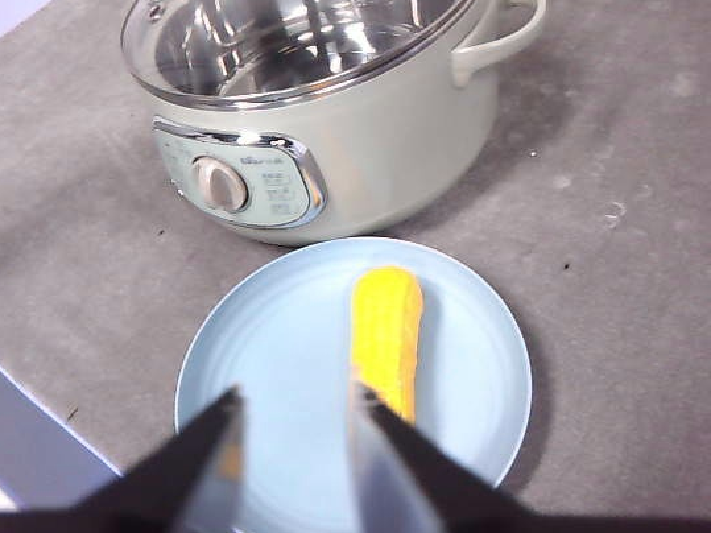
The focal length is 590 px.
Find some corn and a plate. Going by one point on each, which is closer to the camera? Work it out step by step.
Corn: at (387, 308), depth ≈ 33.7 cm
Plate: at (276, 338), depth ≈ 38.1 cm
Depths: 33.7 < 38.1
Closer to the camera: corn
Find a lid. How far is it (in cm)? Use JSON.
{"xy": [214, 37], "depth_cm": 44.9}
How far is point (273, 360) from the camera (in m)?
0.37
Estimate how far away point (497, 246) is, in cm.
38.7
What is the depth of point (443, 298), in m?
0.36
